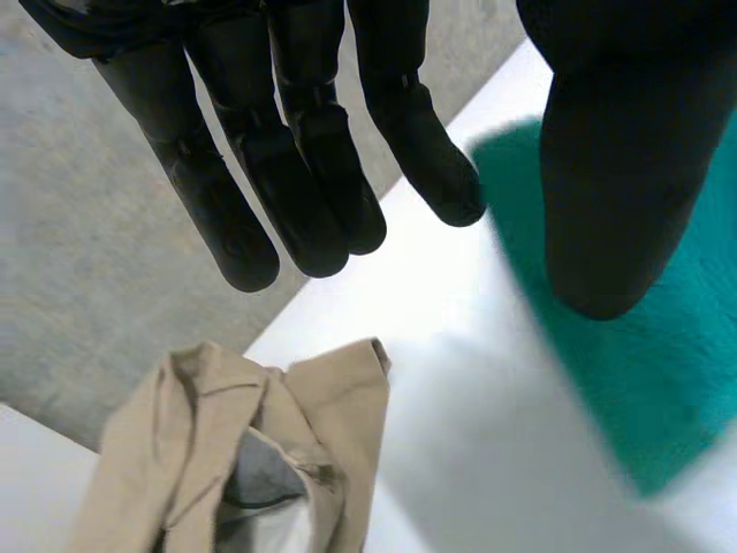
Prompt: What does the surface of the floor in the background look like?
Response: The floor has a mottled grey, concrete-like look.

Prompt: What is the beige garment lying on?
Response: A white tabletop.

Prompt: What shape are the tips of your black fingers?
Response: The fingertips are smooth and rounded.

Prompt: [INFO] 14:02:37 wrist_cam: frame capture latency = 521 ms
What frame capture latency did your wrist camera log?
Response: 521 ms

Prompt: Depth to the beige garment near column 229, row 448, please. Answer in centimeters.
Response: 28.8

